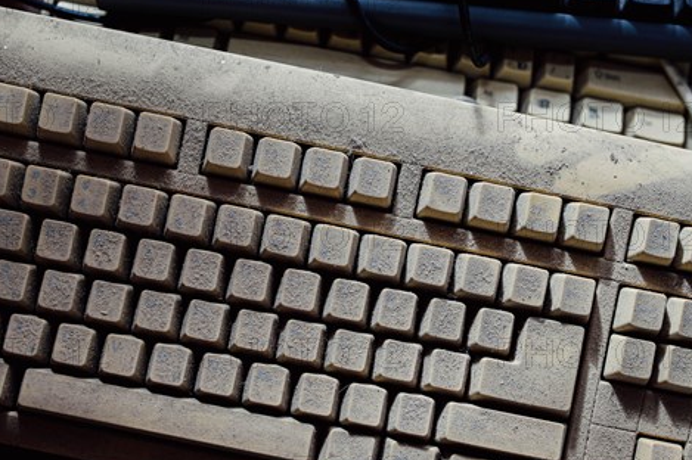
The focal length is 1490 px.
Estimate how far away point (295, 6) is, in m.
0.63
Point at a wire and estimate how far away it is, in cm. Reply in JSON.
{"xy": [691, 106], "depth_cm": 64.9}
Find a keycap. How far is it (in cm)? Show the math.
Pixel: (168, 416)
Opposite edges: (21, 387), (313, 445)
Span in the image = √((313 − 21)² + (445 − 387)²) = 298 px
Actual span ≈ 11.9 cm
Depth = focal length × actual span / span in the image = 1490 × 11.9 / 298 = 59.5 cm
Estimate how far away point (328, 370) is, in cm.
60.0
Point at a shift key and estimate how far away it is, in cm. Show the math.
Pixel: (629, 86)
Opposite edges: (580, 75), (683, 103)
Span in the image = √((683 − 580)² + (103 − 75)²) = 107 px
Actual span ≈ 4.7 cm
Depth = focal length × actual span / span in the image = 1490 × 4.7 / 107 = 65.4 cm
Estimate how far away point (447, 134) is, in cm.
61.0
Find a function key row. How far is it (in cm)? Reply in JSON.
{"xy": [84, 124], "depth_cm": 59.9}
